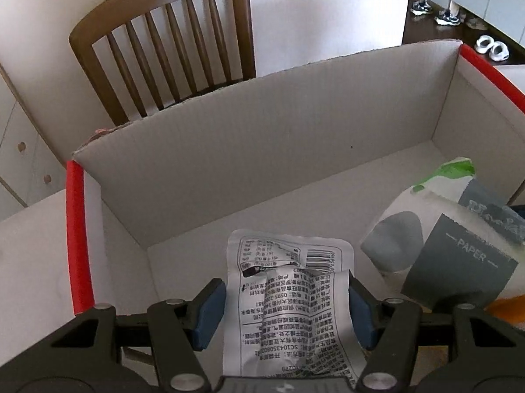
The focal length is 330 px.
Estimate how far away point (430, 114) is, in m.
0.250
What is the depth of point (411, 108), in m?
0.234
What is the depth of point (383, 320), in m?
0.096
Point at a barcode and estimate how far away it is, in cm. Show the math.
Pixel: (320, 260)
Endpoints: (306, 259), (334, 261)
Size in pixels = sqrt((334 - 306)**2 + (261 - 259)**2) = 28 px
Real size ~ 1.4 cm
Distance from the camera = focal length * real size / size in pixels = 330 * 1.4 / 28 = 16.5 cm
